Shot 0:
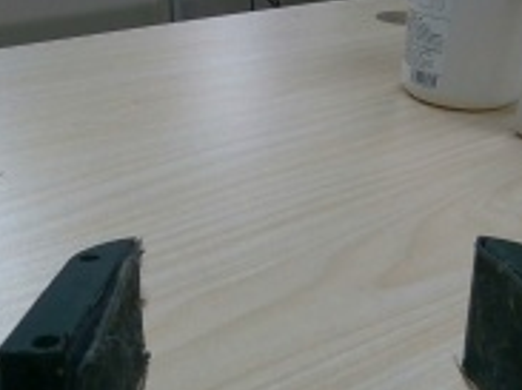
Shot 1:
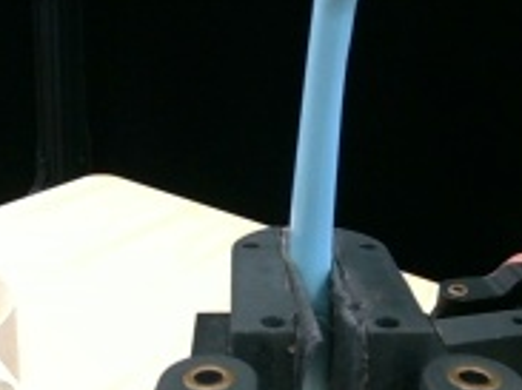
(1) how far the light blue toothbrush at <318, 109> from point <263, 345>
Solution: About 3.6 cm
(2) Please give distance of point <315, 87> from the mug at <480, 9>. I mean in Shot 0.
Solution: About 10.6 cm
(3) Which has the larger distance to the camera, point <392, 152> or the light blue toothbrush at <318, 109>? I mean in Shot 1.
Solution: Point <392, 152>
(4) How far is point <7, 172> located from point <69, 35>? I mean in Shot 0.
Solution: About 151.1 cm
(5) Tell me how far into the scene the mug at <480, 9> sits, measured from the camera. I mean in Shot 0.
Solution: About 31.9 cm
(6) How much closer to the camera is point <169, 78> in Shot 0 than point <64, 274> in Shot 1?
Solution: 6.3 cm
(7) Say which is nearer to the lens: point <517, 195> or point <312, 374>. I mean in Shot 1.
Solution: Point <312, 374>
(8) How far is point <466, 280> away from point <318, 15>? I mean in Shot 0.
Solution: About 37.8 cm
